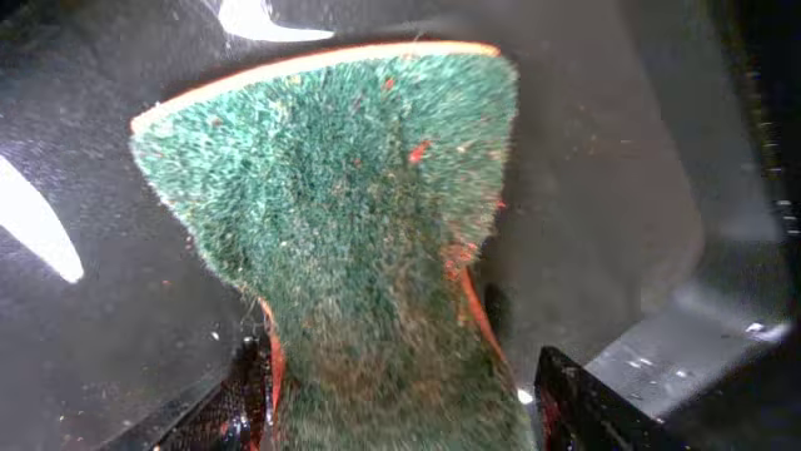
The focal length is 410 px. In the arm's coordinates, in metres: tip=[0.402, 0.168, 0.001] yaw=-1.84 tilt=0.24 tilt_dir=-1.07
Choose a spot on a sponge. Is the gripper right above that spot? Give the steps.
Sponge: at (321, 163)
Where the gripper would land: (396, 370)
Gap right in the image ≈ -0.015 m
Gap up in the image ≈ 0.049 m
Image right, in the arm's axes = (cos(yaw), sin(yaw)) = (cos(-1.84), sin(-1.84)) = (-0.266, -0.964)
Image up, in the arm's axes = (-sin(yaw), cos(yaw)) = (0.964, -0.266)
Move = gap right × image right + gap up × image up = -0.015 × (-0.266, -0.964) + 0.049 × (0.964, -0.266) = (0.051, 0.001) m
Target = tip + move = (0.402, 0.168) + (0.051, 0.001) = (0.453, 0.169) m
Distance to move = √(0.051² + 0.001²) = 0.051 m
Lined up (within 0.02 m)? 0.051 ≥ 0.02, so no
